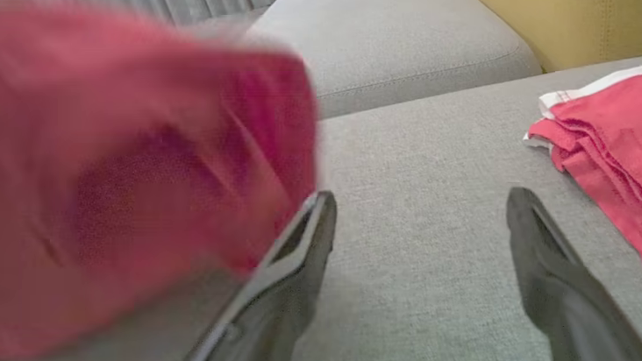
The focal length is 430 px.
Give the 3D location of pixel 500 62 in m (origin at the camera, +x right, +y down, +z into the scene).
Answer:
(0.247, -0.165, 0.563)

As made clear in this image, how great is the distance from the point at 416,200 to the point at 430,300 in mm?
75

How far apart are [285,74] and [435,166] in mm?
154

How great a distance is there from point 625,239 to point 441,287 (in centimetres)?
9.4

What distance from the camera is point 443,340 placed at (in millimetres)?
177

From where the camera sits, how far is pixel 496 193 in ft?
0.787

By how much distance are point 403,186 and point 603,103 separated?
13.5cm

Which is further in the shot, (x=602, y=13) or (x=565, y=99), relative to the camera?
(x=602, y=13)

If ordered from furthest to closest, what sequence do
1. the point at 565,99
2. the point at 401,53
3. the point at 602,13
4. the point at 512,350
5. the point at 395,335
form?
the point at 401,53
the point at 602,13
the point at 565,99
the point at 395,335
the point at 512,350

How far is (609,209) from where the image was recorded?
0.199m

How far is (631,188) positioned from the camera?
0.604ft

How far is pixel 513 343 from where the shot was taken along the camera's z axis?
0.165 meters

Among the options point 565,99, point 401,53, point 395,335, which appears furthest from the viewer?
point 401,53

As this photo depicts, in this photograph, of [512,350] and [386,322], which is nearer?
[512,350]

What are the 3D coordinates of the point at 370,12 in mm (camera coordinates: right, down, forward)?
(92, -315, 799)

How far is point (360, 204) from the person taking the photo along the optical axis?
10.58 inches

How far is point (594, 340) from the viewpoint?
0.200 feet

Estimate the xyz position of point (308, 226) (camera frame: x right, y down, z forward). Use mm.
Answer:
(-3, 10, 100)

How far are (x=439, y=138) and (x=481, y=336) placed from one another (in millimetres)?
175

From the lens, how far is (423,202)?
0.828 feet

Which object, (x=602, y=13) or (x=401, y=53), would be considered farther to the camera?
(x=401, y=53)

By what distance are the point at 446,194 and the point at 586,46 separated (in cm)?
41.5

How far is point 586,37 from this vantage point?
0.501 metres
